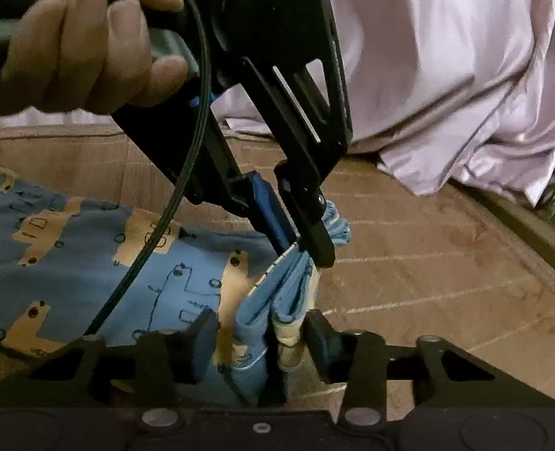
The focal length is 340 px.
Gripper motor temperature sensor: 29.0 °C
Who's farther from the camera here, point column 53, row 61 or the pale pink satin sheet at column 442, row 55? The pale pink satin sheet at column 442, row 55.
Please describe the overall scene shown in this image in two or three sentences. A black gripper is pinching a bunched part of a blue fabric with yellow animal-like figures on a brown surface marked with pale lines. A person's fingers and a dark cable are visible on the left side. A pale pink, shiny fabric lies in folds in the background.
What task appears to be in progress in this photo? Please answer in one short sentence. A gripper is pinching a piece of patterned fabric, apparently to lift, move or fold it.
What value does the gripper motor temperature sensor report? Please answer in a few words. 29.0 °C
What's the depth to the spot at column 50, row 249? Approximately 21.3 cm.
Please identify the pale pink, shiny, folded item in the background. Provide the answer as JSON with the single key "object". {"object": "fabric"}
